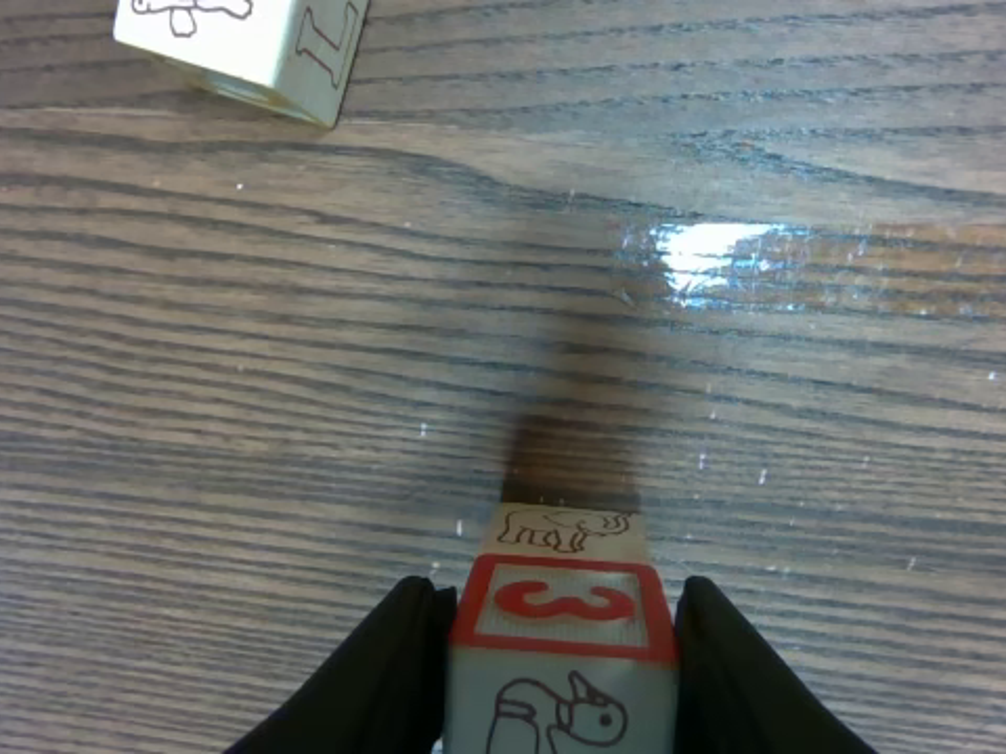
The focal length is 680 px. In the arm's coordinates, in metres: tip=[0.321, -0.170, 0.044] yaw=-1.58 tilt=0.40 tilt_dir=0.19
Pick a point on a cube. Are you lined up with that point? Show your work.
Cube: pixel (265, 51)
Where the gripper would land: (532, 618)
Offset right in the picture ≈ -0.048 m
Offset up in the picture ≈ 0.087 m
Picture right, in the arm's axes = (cos(yaw), sin(yaw)) = (cos(-1.58), sin(-1.58)) = (-0.009, -1.000)
Picture up, in the arm's axes = (-sin(yaw), cos(yaw)) = (1.000, -0.009)
Move = offset right · picture right + offset up · picture up = -0.048 · (-0.009, -1.000) + 0.087 · (1.000, -0.009) = (0.087, 0.047) m
Goal = tip + move = (0.321, -0.170) + (0.087, 0.047) = (0.408, -0.123) m
Distance to move = √(0.087² + 0.047²) = 0.099 m
Lined up (within 0.02 m)? 0.099 ≥ 0.02, so no
